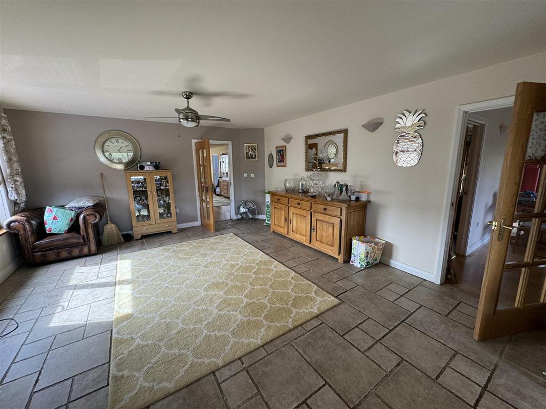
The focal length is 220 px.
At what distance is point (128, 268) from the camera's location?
314cm

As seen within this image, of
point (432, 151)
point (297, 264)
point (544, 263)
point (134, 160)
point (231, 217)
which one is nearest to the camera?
point (544, 263)

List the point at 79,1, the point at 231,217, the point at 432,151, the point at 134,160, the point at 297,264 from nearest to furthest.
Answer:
the point at 79,1, the point at 432,151, the point at 297,264, the point at 134,160, the point at 231,217

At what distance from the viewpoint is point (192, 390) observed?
1461 millimetres

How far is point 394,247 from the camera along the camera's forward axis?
3104mm

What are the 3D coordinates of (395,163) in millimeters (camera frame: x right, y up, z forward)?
(1669, 561, 2957)

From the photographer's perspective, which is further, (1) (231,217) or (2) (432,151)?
(1) (231,217)

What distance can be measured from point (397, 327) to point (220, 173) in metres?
8.99

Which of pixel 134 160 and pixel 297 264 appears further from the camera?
pixel 134 160

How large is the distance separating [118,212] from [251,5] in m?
4.50

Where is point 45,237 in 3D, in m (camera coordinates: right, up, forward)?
(-3.43, -0.49, 3.29)

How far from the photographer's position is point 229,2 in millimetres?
1269

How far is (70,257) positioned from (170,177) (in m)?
2.06

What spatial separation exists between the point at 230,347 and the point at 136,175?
376 centimetres

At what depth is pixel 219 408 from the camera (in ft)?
4.42

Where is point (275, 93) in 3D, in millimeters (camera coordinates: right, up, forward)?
(32, 1473, 2898)

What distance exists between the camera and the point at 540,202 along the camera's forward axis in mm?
1727

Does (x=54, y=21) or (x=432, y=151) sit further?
(x=432, y=151)

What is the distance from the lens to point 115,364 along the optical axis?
1.65 meters

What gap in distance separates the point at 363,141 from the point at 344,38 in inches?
74.6

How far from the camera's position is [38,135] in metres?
3.65

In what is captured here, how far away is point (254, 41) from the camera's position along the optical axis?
1.67 metres

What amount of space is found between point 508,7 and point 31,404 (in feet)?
12.7
